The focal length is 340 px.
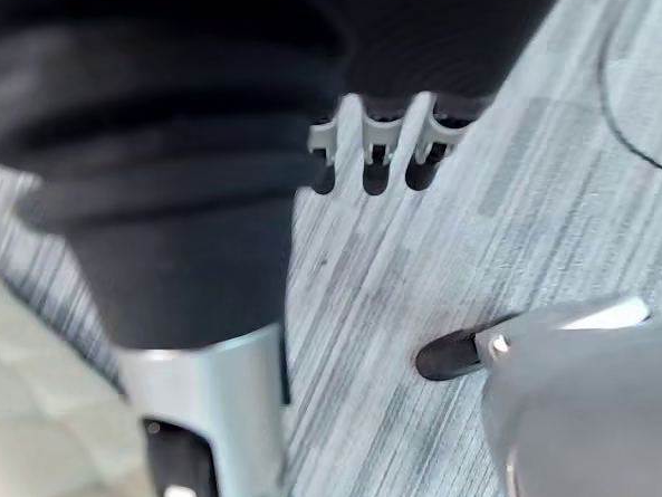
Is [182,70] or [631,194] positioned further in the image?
[631,194]

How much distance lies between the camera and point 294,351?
63.1cm

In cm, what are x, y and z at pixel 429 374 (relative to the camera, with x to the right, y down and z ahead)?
(15.5, 20.0, 52.2)

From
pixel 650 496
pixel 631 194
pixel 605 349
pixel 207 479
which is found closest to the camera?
pixel 207 479

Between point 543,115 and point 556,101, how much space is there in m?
0.031

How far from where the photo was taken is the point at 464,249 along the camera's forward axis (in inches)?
22.26

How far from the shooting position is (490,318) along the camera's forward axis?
52.6cm

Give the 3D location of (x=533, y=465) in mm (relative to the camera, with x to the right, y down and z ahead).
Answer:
(122, 131, 196)

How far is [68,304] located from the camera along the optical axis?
0.940 metres

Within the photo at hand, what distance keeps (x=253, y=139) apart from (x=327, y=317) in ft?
1.948

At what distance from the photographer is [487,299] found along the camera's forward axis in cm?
53.5

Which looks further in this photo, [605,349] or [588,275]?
[588,275]

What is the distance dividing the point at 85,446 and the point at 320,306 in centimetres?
45.3

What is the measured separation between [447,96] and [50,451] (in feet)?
2.292

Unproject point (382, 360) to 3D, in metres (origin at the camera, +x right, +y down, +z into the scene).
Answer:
(0.088, 0.193, 0.567)

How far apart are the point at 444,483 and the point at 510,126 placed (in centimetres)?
58.8

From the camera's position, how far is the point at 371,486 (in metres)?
0.523

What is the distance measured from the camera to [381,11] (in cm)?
4.8

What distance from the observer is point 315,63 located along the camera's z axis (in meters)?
0.048

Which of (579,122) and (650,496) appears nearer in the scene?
(650,496)

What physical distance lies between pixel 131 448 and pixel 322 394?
346mm

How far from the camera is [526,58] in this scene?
2.003ft

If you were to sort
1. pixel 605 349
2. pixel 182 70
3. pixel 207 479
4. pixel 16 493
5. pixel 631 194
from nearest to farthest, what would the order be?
pixel 182 70 → pixel 207 479 → pixel 605 349 → pixel 16 493 → pixel 631 194
